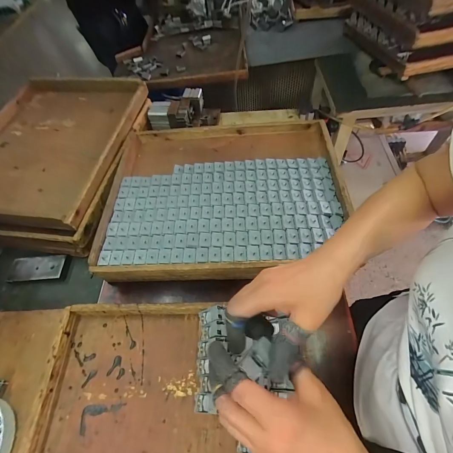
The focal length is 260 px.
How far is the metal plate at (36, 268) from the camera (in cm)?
56.8
